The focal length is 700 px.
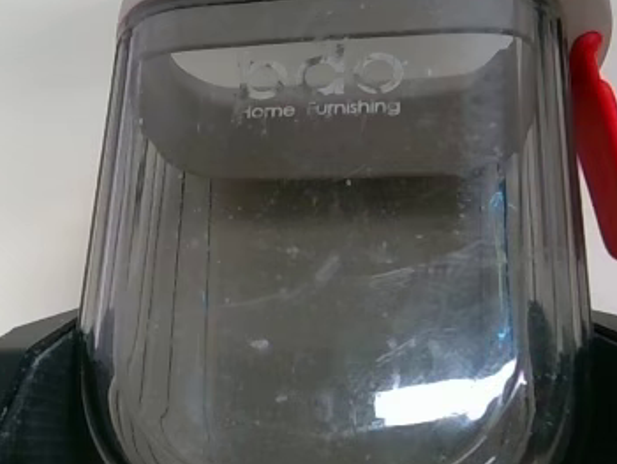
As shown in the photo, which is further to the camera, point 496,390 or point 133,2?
point 133,2

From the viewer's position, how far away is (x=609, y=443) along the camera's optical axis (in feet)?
0.27

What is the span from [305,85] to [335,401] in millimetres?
41

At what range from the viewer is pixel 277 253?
8.8cm

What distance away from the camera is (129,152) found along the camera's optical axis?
0.10 metres

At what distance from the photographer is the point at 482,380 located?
0.262 feet

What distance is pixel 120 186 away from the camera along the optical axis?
0.310 feet

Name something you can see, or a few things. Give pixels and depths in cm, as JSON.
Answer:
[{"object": "red latch", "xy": [610, 168], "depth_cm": 10.0}]

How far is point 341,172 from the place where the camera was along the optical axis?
89 mm

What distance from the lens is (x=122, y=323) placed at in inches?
3.40

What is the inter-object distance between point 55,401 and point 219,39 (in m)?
0.05

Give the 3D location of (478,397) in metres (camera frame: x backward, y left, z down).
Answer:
(-0.079, -0.019, 0.019)

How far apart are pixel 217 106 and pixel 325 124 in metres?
0.01

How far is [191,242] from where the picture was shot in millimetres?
90

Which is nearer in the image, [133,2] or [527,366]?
[527,366]

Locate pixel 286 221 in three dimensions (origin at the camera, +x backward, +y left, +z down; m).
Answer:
(-0.089, 0.003, -0.001)
